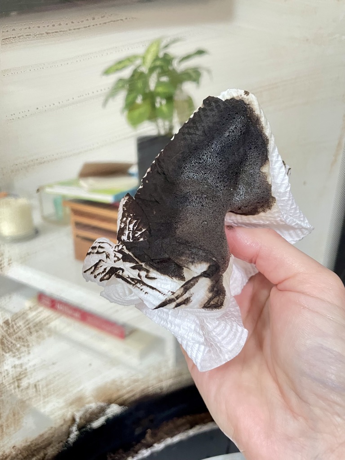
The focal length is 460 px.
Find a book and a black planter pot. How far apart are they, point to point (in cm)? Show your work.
Book: at (92, 193), depth ≈ 103.1 cm
Black planter pot: at (148, 151), depth ≈ 106.4 cm
Difference in the image plane ≈ 15.9 cm
Depth difference = 106.4 - 103.1 = 3.3 cm
Straight-line distance = sqrt(difference in the image plane^2 + depth difference^2) = sqrt(15.9^2 + 3.3^2) = 16.2 cm
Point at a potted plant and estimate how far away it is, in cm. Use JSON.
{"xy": [156, 95], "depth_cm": 102.6}
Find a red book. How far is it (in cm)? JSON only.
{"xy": [83, 315], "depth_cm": 107.8}
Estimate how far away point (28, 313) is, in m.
1.00
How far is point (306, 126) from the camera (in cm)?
126.6
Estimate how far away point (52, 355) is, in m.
1.04
